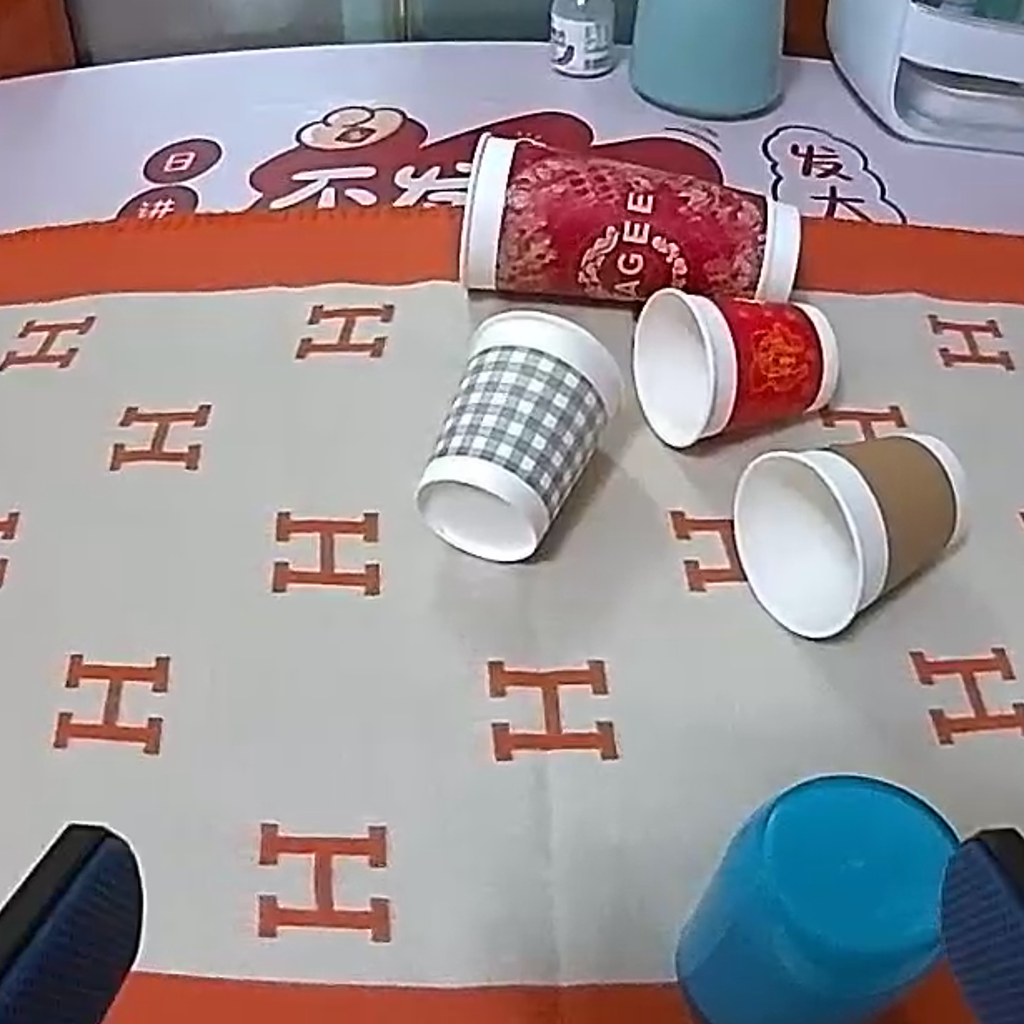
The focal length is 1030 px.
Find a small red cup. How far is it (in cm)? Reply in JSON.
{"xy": [715, 363], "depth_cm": 42.3}
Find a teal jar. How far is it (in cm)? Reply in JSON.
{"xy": [705, 55], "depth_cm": 65.7}
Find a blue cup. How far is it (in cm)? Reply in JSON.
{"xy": [816, 921], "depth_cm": 23.6}
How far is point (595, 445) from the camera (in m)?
0.431
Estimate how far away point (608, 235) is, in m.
0.488
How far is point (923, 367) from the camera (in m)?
0.518
